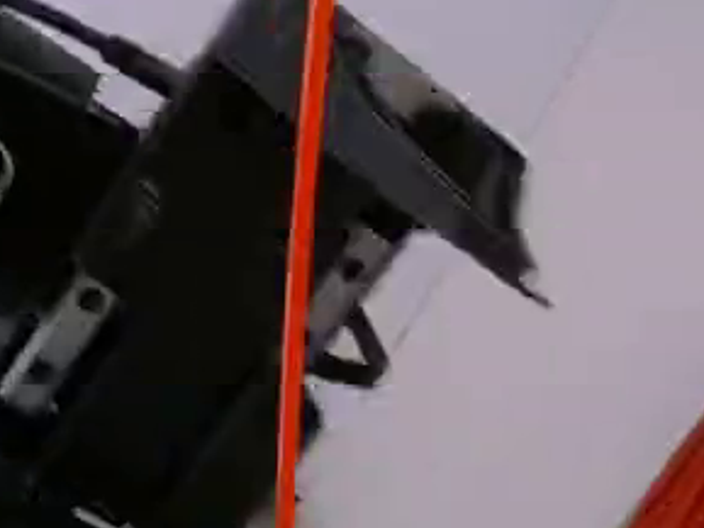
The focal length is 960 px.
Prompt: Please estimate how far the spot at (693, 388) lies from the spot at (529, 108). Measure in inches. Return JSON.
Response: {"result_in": 15.5}

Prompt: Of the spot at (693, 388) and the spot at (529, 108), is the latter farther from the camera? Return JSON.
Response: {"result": true}

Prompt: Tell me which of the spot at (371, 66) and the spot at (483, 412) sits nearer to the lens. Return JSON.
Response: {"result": "spot at (371, 66)"}

